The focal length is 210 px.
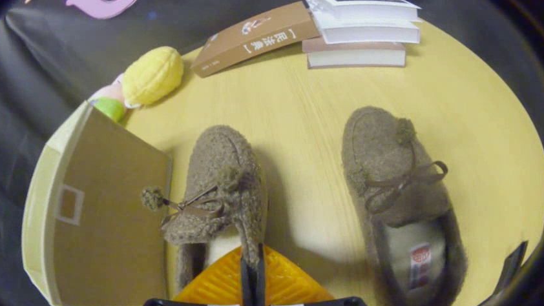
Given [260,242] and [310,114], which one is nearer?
[260,242]

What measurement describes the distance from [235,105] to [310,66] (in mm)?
141

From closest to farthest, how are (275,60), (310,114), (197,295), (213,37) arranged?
(197,295) → (310,114) → (275,60) → (213,37)

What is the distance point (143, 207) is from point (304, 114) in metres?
0.25

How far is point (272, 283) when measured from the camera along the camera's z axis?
91 millimetres

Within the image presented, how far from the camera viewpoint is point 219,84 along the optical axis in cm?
37.2

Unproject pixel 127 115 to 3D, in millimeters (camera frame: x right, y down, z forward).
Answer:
(-397, -128, 484)

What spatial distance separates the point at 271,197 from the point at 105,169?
19.4 cm

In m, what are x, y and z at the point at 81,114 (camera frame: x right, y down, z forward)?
(-0.213, -0.057, 0.164)

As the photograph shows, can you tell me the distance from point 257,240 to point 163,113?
38.2 cm

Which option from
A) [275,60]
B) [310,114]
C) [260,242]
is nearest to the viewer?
[260,242]

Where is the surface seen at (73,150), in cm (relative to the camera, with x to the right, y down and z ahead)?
(-20.0, -0.8, 14.4)

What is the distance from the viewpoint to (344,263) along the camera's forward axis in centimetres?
16.7

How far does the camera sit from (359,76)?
0.27 metres

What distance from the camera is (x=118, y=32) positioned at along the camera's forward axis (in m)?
0.48

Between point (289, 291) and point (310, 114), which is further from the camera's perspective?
point (310, 114)

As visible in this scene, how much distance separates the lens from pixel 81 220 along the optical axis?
13.2 centimetres

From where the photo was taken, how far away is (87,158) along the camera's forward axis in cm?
16.1

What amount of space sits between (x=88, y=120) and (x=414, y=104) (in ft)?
1.29

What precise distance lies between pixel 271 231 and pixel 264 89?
239 millimetres

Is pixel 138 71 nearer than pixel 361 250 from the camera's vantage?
No

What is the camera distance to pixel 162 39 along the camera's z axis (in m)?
0.57

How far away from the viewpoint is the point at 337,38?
0.27m
